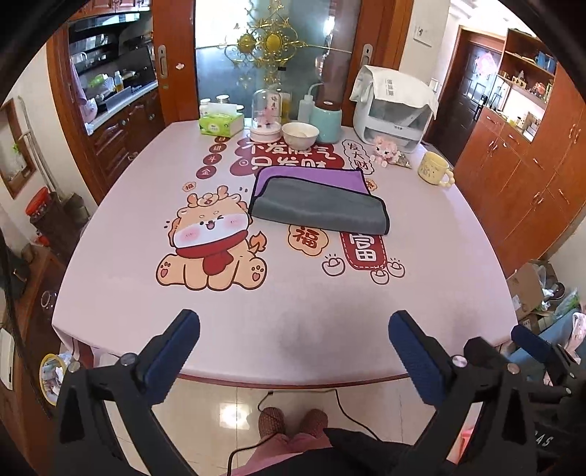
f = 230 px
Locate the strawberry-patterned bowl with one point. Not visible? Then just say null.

null

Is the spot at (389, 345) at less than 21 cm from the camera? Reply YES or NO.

NO

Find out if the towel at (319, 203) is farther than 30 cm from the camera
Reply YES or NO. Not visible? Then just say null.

YES

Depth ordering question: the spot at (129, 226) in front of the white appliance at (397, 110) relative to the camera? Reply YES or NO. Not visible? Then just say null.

YES

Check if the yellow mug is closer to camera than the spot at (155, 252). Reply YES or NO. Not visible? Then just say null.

NO

